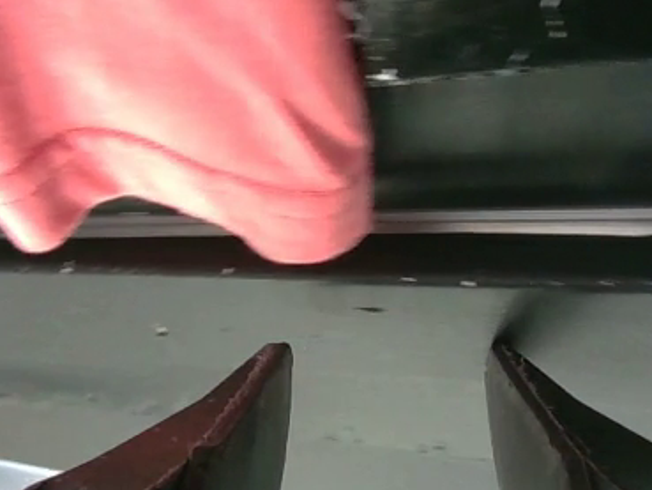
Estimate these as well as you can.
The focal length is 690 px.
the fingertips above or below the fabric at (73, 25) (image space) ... below
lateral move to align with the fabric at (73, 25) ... 5.0 centimeters left
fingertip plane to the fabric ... 2.0 centimeters
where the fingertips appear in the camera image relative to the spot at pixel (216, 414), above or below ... above
